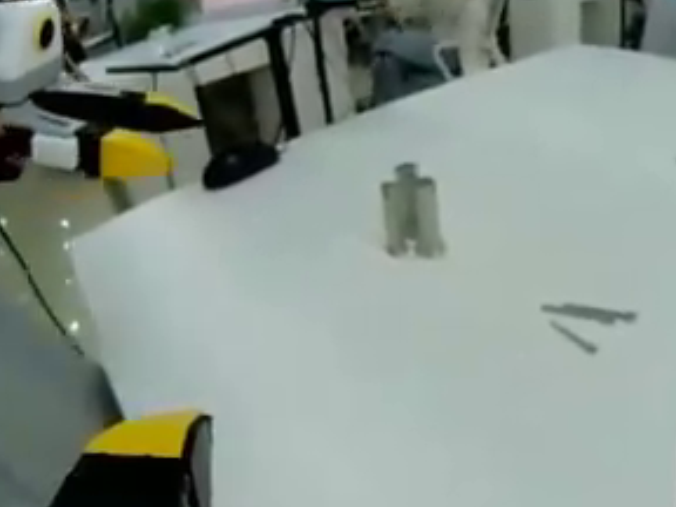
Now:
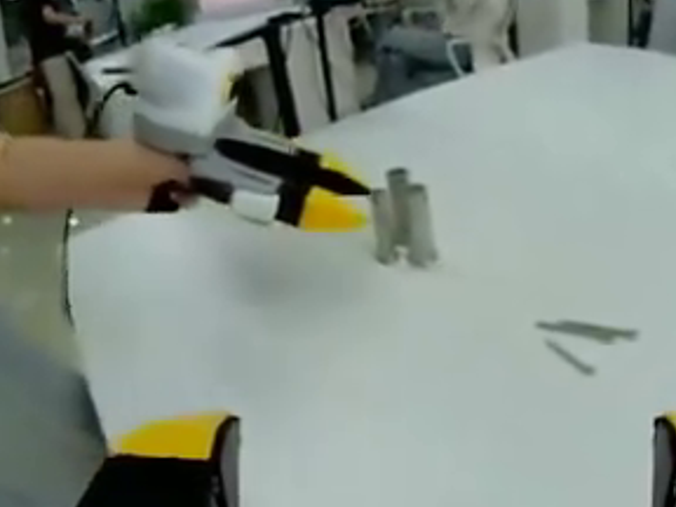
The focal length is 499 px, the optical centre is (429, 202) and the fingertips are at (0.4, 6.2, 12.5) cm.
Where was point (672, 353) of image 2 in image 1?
[671, 337]
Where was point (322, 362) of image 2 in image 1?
[335, 346]
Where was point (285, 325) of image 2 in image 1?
[295, 312]
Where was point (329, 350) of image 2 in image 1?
[341, 335]
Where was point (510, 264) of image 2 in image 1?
[514, 253]
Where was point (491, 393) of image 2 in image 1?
[500, 372]
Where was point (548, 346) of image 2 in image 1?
[553, 327]
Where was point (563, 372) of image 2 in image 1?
[567, 353]
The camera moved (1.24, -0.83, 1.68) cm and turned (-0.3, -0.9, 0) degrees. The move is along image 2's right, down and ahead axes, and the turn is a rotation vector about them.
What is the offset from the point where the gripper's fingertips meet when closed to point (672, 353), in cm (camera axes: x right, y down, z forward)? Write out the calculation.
Match in image 1: (671, 337)
Lens distortion: too large to triangulate
Estimated depth ≈ 27.9 cm
Right of the camera ≈ 15.4 cm
Down from the camera ≈ 9.6 cm
From the fingertips = (right, down, depth) - fingertips = (15.4, 9.6, 27.9) - (0.4, 6.2, 12.5) = (15.0, 3.4, 15.4) cm
Between the fingers? no
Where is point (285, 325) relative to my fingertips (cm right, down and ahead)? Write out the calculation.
Match in image 1: (295, 312)
Lens distortion: too large to triangulate
Estimated depth ≈ 34.4 cm
Right of the camera ≈ -10.5 cm
Down from the camera ≈ 9.0 cm
From the fingertips = (right, down, depth) - fingertips = (-10.5, 9.0, 34.4) - (0.4, 6.2, 12.5) = (-10.9, 2.8, 21.9) cm
Between the fingers? no
